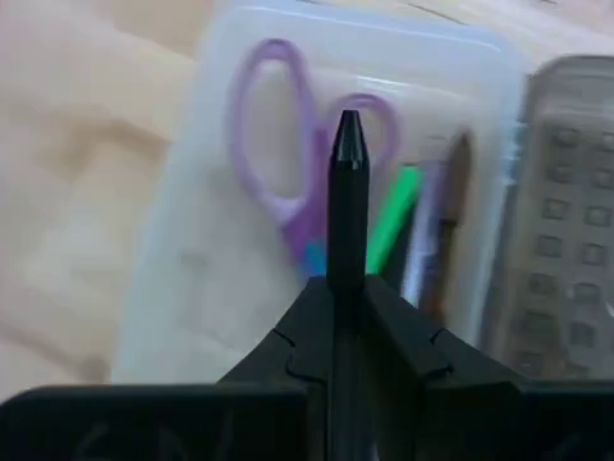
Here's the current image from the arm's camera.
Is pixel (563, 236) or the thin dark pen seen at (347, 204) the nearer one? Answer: the thin dark pen seen at (347, 204)
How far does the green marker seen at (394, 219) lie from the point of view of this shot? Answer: ~18.5 centimetres
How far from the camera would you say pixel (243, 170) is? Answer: ~20.5 centimetres
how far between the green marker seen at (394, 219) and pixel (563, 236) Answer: ~7.6 centimetres
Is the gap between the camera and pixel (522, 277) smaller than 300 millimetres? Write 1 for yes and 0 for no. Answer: 1
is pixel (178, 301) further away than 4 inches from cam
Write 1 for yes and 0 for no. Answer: 1
